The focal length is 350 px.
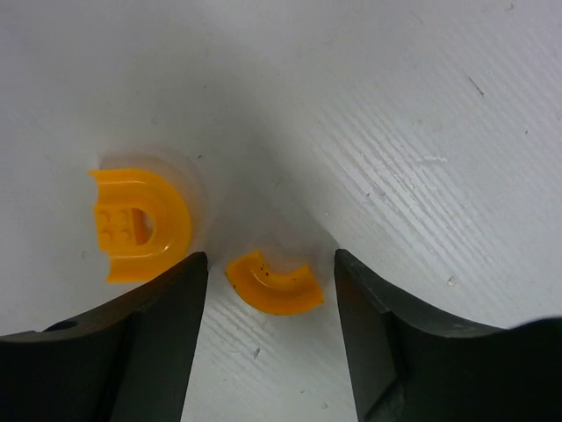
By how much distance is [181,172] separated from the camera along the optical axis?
14.4cm

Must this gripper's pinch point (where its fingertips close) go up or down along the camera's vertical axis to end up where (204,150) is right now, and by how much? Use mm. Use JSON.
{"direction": "up", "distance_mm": 45}

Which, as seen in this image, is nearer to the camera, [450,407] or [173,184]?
[450,407]

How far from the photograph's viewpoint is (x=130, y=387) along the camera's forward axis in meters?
0.074

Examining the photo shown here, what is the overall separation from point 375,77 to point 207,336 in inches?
5.25

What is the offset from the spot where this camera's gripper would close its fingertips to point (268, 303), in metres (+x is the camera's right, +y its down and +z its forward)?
(-0.001, 0.019, -0.001)

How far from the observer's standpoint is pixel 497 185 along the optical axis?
14.4 cm

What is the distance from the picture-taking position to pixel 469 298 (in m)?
0.155

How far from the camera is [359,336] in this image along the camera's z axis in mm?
100

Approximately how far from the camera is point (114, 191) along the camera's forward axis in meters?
0.140

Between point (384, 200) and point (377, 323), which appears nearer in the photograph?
point (377, 323)

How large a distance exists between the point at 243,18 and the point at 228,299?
116 mm

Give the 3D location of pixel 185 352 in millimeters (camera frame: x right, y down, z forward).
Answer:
(-32, 46, 114)

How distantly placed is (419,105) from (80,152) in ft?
0.458

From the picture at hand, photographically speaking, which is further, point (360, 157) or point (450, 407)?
point (360, 157)

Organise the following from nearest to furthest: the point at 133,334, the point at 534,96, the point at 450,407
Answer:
the point at 450,407, the point at 133,334, the point at 534,96

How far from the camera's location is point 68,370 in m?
0.053

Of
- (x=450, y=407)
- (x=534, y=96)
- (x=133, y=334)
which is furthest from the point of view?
(x=534, y=96)

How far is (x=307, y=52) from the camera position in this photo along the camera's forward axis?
13.4 cm

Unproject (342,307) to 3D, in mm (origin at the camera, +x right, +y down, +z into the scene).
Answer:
(22, 35, 128)

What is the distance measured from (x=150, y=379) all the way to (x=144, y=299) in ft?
0.066

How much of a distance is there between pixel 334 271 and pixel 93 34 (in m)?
0.134

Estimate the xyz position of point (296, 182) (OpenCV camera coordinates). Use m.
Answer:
(0.006, -0.013, 0.145)

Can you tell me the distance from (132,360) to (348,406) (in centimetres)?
12.9

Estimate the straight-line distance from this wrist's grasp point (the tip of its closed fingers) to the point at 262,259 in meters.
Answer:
0.004

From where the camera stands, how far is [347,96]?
0.137 m

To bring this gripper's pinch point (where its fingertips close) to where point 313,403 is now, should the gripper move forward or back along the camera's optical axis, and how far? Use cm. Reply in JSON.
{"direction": "forward", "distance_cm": 1.9}
